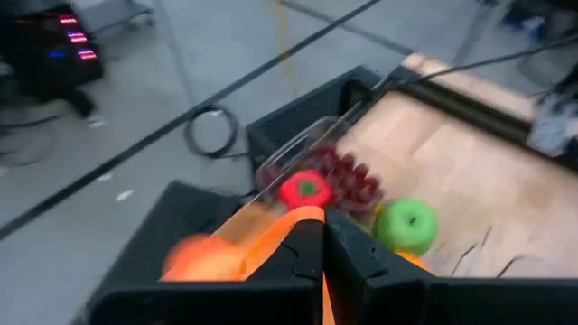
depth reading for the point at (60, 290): 1.2 m
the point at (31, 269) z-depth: 1.2 m
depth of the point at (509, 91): 0.6 m
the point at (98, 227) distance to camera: 1.4 m
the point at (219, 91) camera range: 1.9 m
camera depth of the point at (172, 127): 1.8 m
